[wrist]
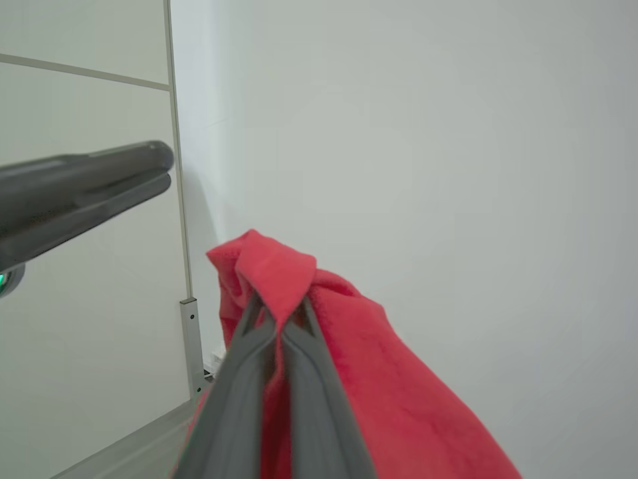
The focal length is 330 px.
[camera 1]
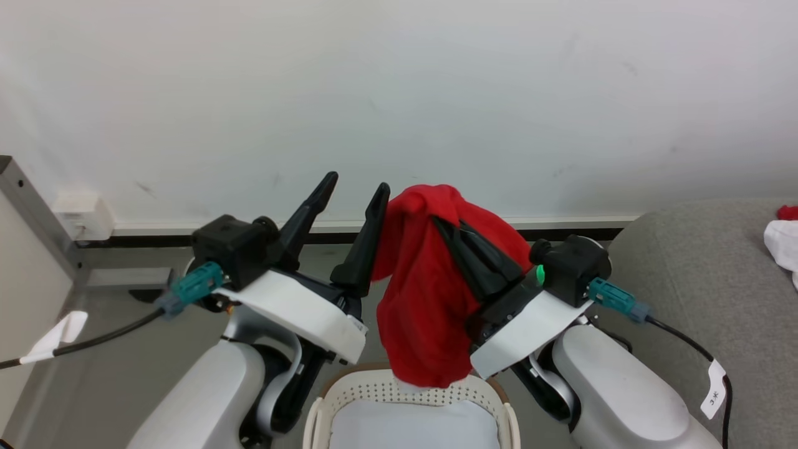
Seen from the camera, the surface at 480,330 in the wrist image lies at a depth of 55.0 centimetres.
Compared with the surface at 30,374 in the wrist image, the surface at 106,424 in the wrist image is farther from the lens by 11.7 centimetres.
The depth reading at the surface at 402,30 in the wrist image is 55.9 centimetres.
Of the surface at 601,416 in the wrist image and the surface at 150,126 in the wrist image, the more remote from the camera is the surface at 150,126 in the wrist image.
